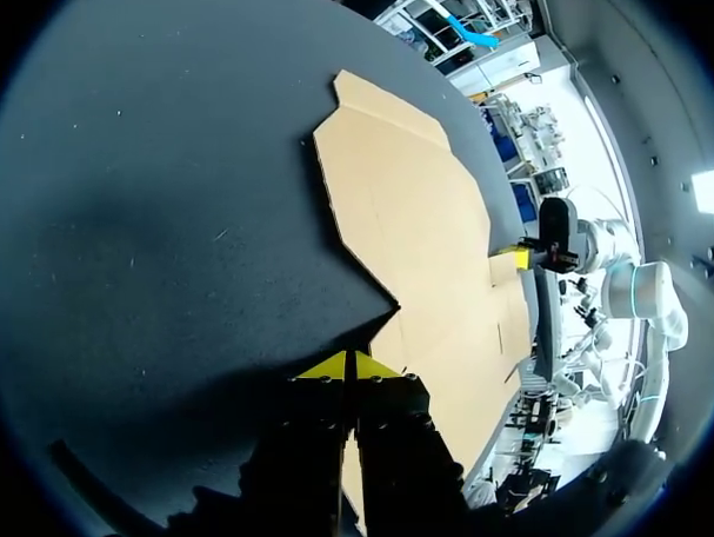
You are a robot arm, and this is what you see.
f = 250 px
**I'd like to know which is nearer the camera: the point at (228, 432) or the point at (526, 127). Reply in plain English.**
It looks like the point at (228, 432) is nearer.

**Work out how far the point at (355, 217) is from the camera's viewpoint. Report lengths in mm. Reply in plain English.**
About 130 millimetres from the camera.

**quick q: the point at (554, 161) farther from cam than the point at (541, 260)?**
Yes.

